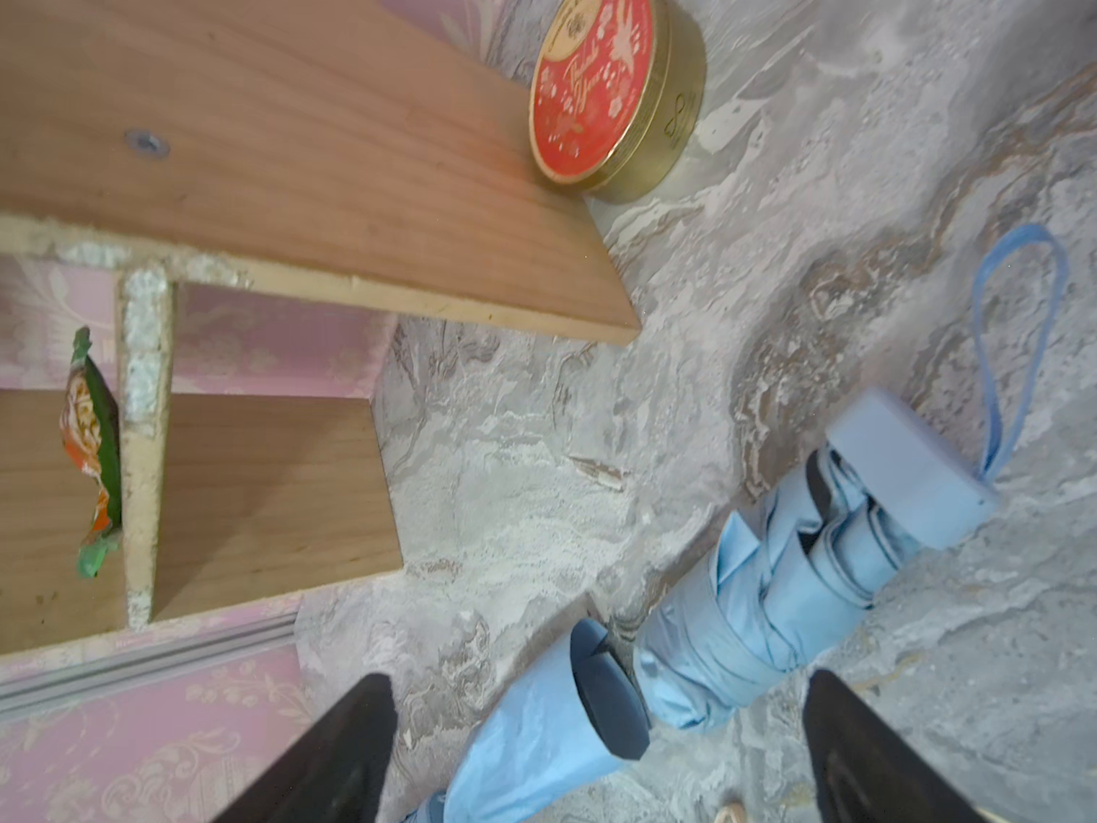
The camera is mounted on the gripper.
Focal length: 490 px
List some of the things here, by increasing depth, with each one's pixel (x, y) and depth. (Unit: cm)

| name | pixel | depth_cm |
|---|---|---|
| folded blue umbrella | [789, 575] | 17.0 |
| red and gold tin | [617, 85] | 23.5 |
| green snack packet | [89, 423] | 30.3 |
| wooden shelf | [263, 497] | 46.9 |

